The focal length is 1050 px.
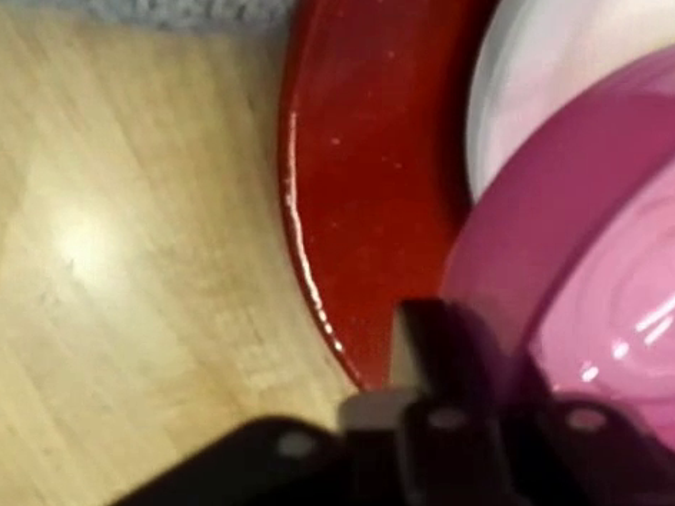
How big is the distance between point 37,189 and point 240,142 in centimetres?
5.0

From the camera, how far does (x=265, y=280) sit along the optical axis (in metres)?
0.269

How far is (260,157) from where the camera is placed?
0.246 metres

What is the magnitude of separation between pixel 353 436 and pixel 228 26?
9.7 cm

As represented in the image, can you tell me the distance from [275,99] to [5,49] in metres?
0.060

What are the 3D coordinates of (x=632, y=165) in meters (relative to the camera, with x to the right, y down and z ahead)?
(0.040, -0.012, 0.146)

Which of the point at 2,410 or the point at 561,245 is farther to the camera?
the point at 2,410

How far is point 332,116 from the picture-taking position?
0.701 feet

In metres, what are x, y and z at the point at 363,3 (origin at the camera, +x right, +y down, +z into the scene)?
(0.005, -0.048, 0.200)

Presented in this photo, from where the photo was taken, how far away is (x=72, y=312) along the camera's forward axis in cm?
26.9

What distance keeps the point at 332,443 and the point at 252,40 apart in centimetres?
12.7

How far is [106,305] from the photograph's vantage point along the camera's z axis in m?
0.269

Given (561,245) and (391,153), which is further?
(391,153)

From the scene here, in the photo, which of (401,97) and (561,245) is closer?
(561,245)

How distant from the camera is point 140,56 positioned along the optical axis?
0.746ft

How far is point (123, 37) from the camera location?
8.83 inches

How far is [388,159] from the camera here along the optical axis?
22.6 centimetres
